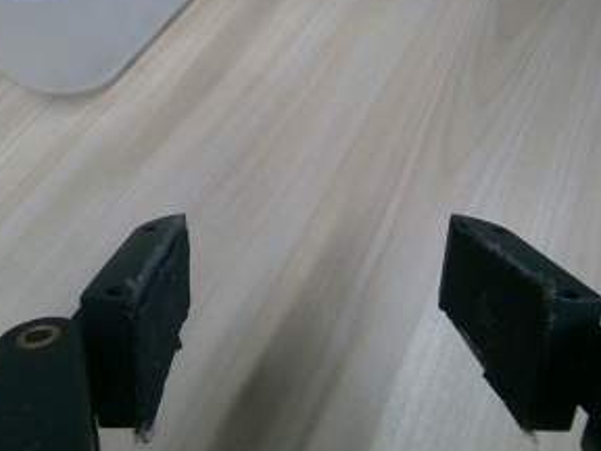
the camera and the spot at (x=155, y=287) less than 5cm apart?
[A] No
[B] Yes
A

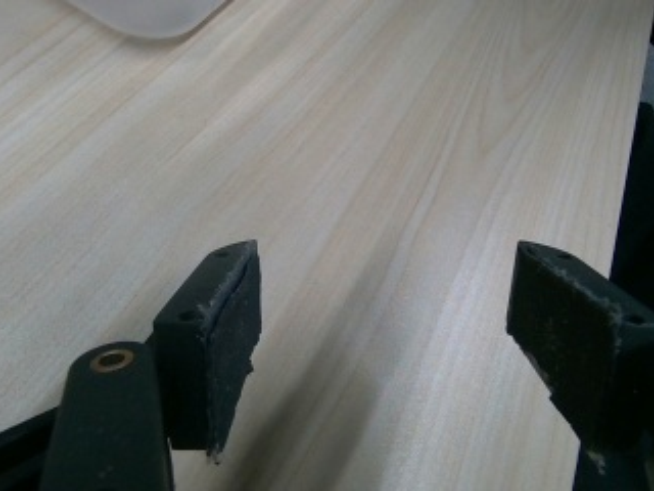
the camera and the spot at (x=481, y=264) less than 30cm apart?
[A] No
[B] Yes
B

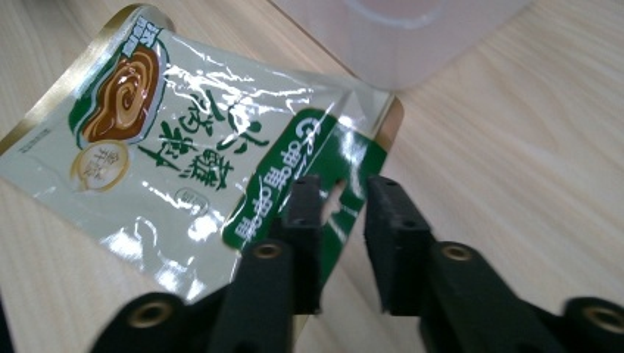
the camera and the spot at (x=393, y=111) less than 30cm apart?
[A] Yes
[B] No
A

